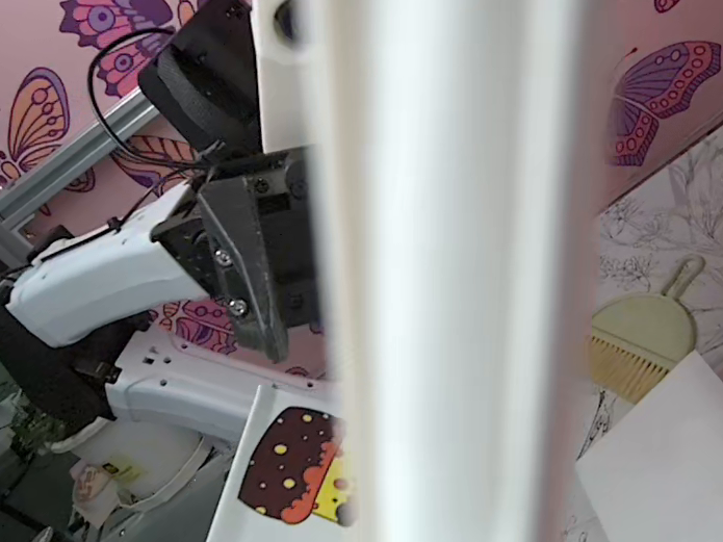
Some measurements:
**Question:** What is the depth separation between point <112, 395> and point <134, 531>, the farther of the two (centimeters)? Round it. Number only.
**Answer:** 36

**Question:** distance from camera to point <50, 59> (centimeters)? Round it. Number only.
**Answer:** 73

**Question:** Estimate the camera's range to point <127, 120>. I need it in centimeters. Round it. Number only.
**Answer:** 75

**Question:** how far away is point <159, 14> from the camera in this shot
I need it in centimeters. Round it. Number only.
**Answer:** 72

